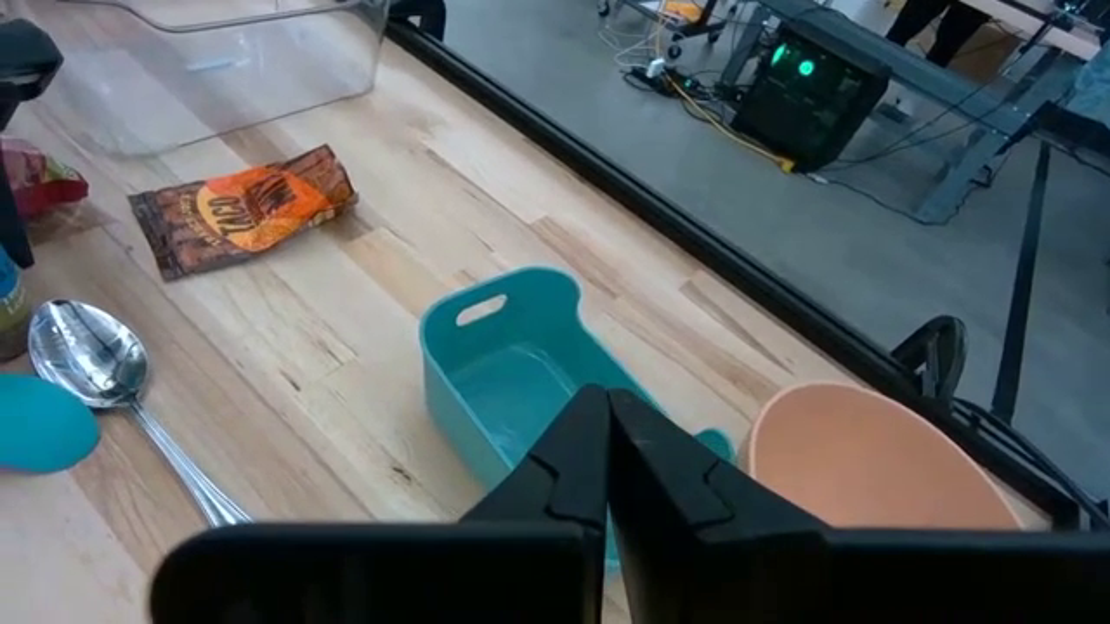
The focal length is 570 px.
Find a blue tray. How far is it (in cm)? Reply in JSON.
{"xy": [510, 357], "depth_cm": 34.4}
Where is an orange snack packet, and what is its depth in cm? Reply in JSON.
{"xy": [217, 219], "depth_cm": 35.2}
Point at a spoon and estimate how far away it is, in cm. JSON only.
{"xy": [87, 347], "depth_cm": 26.0}
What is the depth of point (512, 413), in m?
0.322
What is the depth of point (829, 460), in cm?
32.4
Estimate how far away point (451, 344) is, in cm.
30.7
